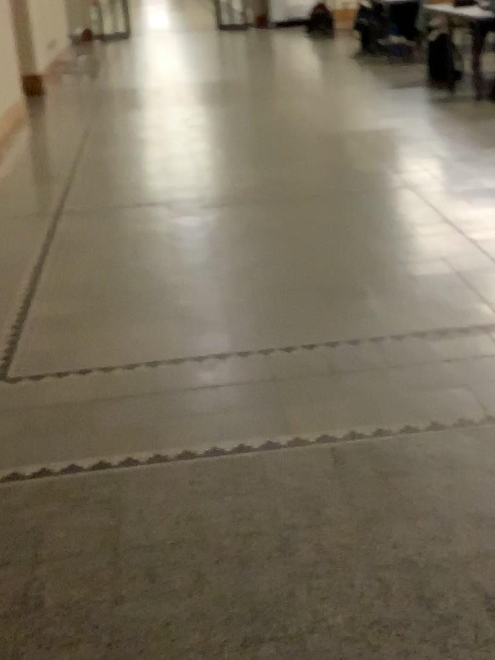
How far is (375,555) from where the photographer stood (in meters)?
2.49

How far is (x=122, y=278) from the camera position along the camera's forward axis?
4.61m

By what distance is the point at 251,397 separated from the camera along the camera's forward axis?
11.1ft

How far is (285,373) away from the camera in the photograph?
354 centimetres

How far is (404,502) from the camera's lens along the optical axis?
2.71m

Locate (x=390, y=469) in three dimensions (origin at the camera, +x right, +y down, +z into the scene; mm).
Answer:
(395, 381, 2880)

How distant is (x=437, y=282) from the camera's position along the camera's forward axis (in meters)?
4.30

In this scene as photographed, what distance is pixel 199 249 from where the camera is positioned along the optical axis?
16.2 ft

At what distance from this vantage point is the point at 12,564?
101 inches

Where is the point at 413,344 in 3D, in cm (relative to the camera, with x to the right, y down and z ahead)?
(60, 5, 369)

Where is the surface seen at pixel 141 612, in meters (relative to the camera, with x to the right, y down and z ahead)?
(-0.23, 0.62, 2.35)

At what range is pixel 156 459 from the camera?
3.03 m
